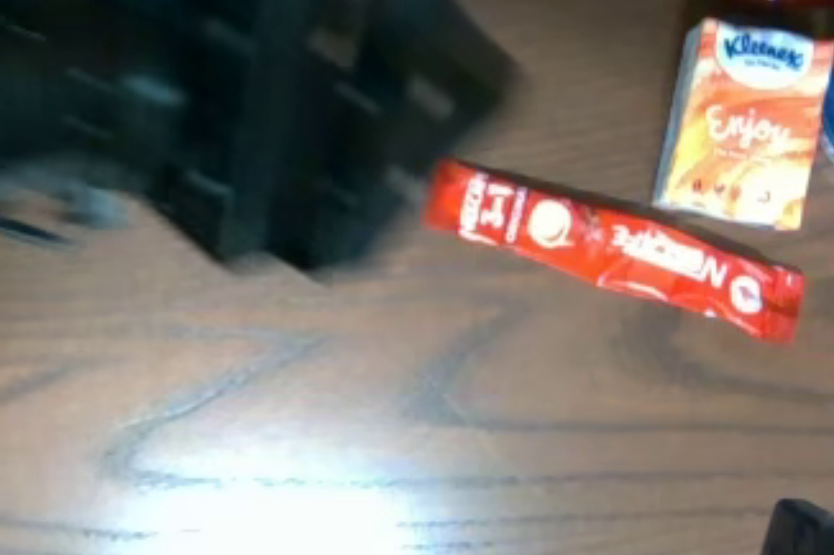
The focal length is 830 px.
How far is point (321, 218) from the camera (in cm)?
18.5
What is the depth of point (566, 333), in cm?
34.9
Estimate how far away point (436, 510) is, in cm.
35.5
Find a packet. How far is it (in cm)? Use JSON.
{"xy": [745, 124], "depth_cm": 31.1}
